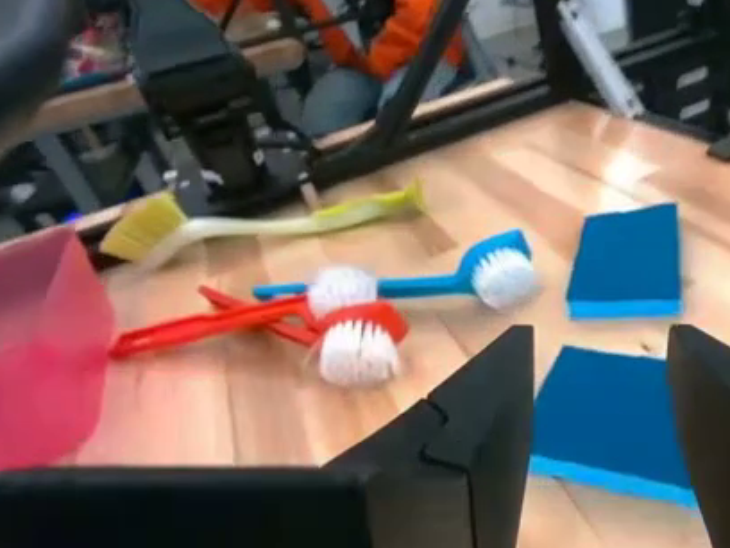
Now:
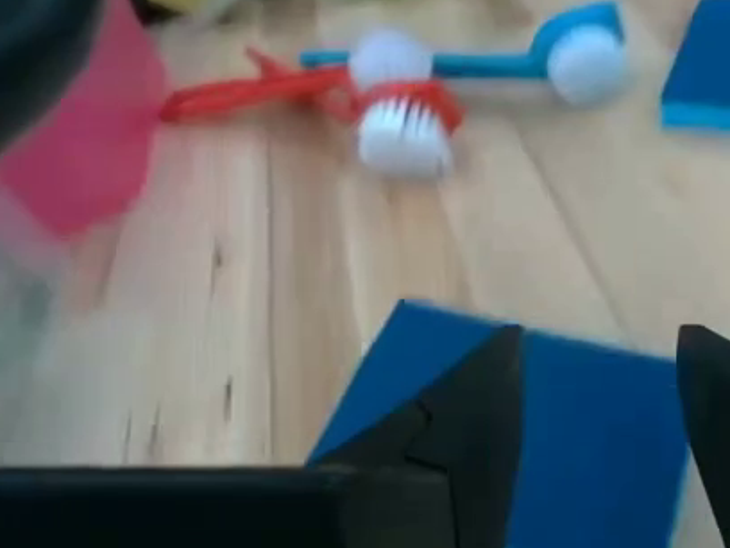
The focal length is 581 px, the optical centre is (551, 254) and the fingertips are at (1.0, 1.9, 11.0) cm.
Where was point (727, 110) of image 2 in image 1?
[618, 302]
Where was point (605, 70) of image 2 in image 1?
[520, 282]
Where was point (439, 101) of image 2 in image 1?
[388, 319]
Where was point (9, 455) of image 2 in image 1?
out of view
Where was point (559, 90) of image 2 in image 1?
[484, 300]
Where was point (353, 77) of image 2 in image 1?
[311, 307]
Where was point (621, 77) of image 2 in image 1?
[533, 286]
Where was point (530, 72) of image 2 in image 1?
[459, 288]
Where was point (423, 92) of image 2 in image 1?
[374, 313]
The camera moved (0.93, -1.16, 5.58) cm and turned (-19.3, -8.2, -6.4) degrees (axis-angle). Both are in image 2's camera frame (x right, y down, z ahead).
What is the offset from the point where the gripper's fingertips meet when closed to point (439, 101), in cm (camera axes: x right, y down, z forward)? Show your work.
Match in image 1: (388, 319)
Lens distortion: small
With the camera's turn undone = (388, 319) rotated by (19.3, 8.2, 6.4) degrees = (477, 108)
Shift in x = 477 - 439 = 38 px
Pixels from centre = 477 - 551 = -74 px
Depth = (focal length × move right - pixels from centre × move ahead) / shift = (581 × 0.93 - (-74) × 5.58) / 38 = (540.33 - (-412.92)) / 38 = 953.25 / 38 = 25.1 cm
Right of the camera = (x - centre x) × depth / focal length = (439 - 551) × 25.1 / 581 = -4.8 cm
Down from the camera = (y - centre y) × depth / focal length = (101 - 254) × 25.1 / 581 = -6.6 cm
Offset = (right, down, depth) - fingertips = (-4.8, -6.6, 25.1) - (1.0, 1.9, 11.0) = (-5.8, -8.5, 14.1) cm
Would closing now pinch that exact spot? no
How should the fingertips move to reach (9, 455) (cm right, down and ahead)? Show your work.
Match in image 1: out of view, so can't triangulate
Depth by eye ≈ 20.2 cm
Right of the camera ≈ -19.1 cm
Down from the camera ≈ 7.1 cm
Offset = (right, down, depth) - fingertips = (-19.1, 7.1, 20.2) - (1.0, 1.9, 11.0) = (-20.1, 5.2, 9.2) cm
Would closing now pinch that exact spot? no
